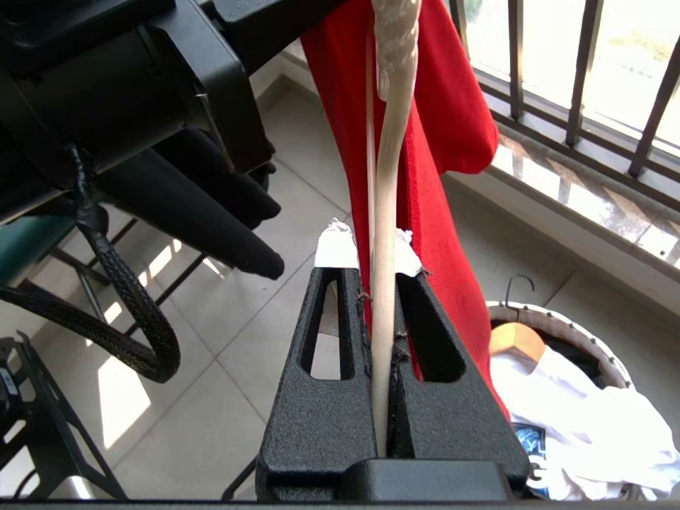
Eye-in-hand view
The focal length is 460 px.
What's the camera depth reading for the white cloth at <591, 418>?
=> 0.7 meters
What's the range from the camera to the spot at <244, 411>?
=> 1.3 meters
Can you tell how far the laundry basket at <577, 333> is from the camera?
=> 0.8 meters
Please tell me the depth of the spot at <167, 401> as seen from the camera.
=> 1.5 meters
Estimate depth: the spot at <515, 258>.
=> 1.2 meters
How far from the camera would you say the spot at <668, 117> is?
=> 0.8 meters
